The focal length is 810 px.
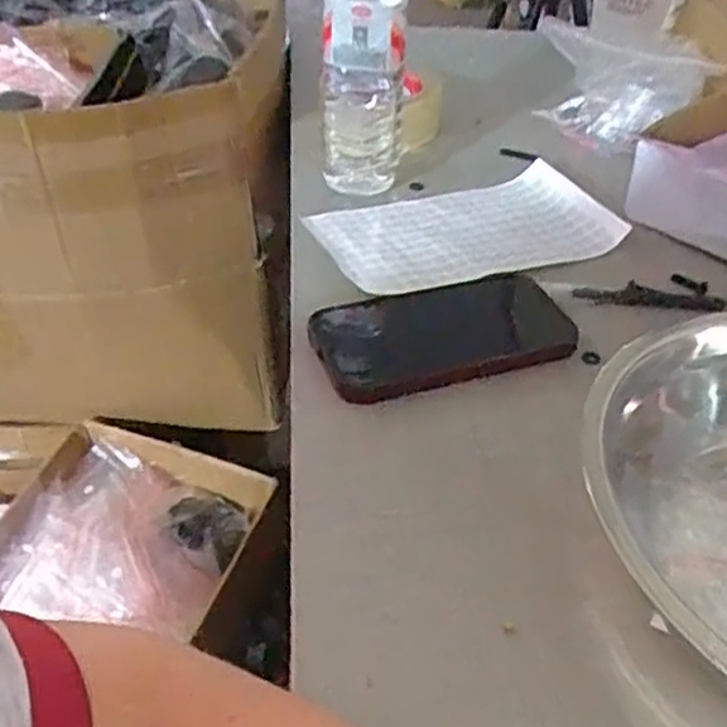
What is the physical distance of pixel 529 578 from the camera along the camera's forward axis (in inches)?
15.21

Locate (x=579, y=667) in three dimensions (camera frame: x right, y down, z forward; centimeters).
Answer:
(9.4, 13.2, 35.4)

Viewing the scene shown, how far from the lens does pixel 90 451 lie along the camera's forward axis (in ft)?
2.964

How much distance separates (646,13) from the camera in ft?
2.645

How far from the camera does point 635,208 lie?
24.59 inches

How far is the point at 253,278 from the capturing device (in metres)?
0.797

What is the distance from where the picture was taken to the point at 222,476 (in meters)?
0.896

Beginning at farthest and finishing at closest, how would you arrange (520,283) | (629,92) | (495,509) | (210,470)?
(210,470), (629,92), (520,283), (495,509)

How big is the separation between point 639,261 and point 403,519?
0.316 metres

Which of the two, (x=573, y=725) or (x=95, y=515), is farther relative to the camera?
(x=95, y=515)

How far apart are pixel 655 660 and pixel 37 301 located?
0.619m

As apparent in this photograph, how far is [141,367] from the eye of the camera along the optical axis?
86.9 cm

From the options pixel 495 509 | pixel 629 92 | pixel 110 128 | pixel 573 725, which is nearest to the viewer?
pixel 573 725

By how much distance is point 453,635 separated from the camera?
362mm

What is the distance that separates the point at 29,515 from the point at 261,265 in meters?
0.348

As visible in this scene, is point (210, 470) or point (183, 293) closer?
point (183, 293)

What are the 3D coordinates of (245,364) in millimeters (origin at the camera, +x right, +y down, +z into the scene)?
(-127, 0, 881)

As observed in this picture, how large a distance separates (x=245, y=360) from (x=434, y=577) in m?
0.527

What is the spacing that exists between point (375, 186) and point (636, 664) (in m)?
0.448

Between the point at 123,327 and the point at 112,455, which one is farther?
the point at 112,455

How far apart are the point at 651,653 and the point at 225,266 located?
543mm

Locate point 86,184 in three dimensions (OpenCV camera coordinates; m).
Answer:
(-0.232, -0.150, 0.688)

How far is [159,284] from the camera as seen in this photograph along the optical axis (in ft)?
2.533
